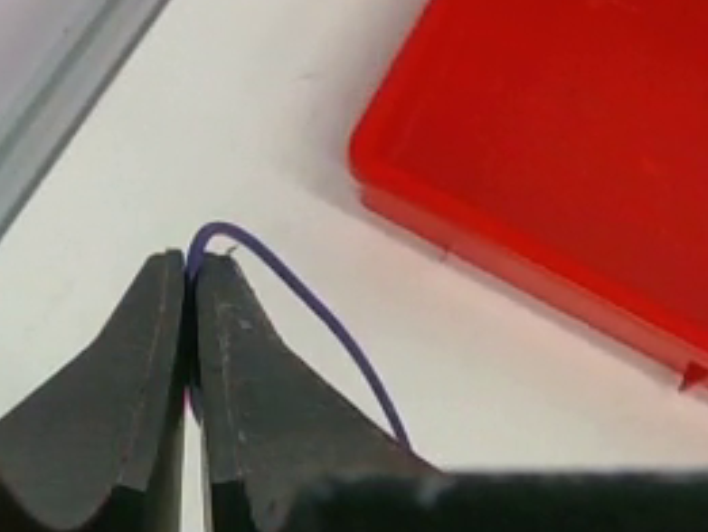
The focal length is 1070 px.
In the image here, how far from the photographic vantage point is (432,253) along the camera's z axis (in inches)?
25.13

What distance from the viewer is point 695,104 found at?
69.4 centimetres

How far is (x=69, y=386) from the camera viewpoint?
0.094 meters

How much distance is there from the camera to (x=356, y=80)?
0.675 m

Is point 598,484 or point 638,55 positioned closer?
point 598,484

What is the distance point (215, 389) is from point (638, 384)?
0.563 meters

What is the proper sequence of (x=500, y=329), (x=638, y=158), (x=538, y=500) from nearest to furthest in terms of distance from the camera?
(x=538, y=500)
(x=500, y=329)
(x=638, y=158)

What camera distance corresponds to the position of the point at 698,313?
25.31 inches

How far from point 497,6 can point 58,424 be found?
0.650m

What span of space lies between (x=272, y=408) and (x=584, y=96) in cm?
62.4

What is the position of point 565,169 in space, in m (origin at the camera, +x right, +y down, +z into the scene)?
(0.123, -0.058, 0.664)

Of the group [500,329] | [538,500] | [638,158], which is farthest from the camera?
[638,158]

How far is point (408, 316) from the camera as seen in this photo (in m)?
0.623

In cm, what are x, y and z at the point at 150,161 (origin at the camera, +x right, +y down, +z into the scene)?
(-12.7, -6.2, 63.4)

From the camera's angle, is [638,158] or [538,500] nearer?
[538,500]

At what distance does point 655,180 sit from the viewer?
0.670 m

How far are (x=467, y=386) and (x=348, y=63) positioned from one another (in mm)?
216

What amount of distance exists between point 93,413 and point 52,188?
1.834 feet

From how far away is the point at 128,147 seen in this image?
0.635m

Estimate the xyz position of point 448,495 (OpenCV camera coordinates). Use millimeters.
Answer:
(3, 7, 33)

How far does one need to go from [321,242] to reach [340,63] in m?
0.125

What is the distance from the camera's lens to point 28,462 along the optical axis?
0.076 meters

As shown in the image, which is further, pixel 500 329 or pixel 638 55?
pixel 638 55
